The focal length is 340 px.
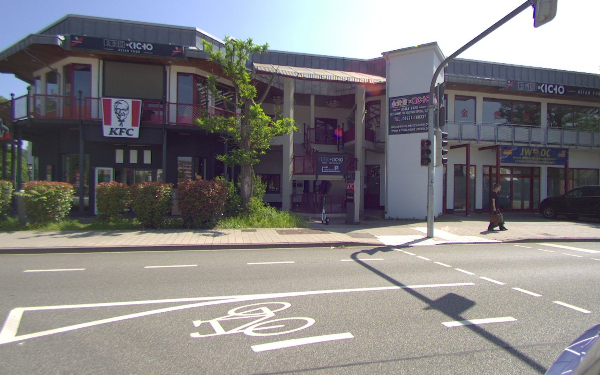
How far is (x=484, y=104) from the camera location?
19.9 m

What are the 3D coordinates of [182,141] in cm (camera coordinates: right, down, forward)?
(-569, -214, 1641)

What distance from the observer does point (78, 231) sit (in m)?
10.1

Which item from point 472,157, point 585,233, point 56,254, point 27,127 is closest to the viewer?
point 56,254

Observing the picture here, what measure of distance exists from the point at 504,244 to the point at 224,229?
8508mm

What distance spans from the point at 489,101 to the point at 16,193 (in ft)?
80.9

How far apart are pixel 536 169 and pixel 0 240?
86.1 feet

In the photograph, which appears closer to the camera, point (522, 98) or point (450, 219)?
point (450, 219)

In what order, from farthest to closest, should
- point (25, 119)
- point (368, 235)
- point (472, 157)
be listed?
point (472, 157)
point (25, 119)
point (368, 235)

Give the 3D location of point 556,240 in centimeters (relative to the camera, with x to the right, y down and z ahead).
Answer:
(829, 163, 1074)

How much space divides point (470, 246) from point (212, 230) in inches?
299

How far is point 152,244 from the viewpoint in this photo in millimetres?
8400

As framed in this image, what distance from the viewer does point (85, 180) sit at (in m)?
15.7

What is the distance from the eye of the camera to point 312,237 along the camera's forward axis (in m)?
9.82

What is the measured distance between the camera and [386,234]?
1091cm

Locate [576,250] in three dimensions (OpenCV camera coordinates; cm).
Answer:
(728, 160, 872)

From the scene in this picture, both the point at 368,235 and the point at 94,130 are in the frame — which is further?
the point at 94,130

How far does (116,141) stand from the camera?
14545 mm

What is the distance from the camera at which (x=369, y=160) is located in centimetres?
2146

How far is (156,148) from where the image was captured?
16156 millimetres

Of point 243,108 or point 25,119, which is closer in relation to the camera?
point 243,108

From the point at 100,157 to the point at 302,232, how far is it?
10968mm

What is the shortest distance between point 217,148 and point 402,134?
9444 mm
